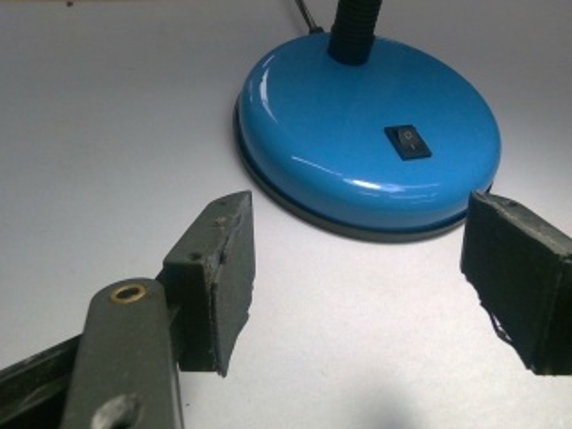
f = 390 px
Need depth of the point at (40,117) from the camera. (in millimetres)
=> 201 mm
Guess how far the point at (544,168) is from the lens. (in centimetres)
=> 21.3 cm
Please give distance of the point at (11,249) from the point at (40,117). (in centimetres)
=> 7.7 cm
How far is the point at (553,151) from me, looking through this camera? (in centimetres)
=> 22.5 cm
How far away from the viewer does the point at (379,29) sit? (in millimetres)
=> 292 mm
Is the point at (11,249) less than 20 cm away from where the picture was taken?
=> yes
